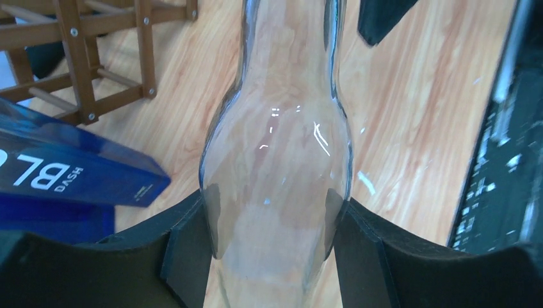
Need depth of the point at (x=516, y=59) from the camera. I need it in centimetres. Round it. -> About 37 cm.
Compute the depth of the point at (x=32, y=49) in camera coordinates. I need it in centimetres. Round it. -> Estimated at 47 cm.
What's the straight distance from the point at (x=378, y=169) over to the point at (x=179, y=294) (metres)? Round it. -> Approximately 0.32 m.
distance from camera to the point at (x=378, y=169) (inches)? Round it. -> 14 in from the camera.
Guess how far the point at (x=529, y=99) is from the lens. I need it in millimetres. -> Depth: 350 mm.
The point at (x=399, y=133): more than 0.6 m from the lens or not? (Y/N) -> N
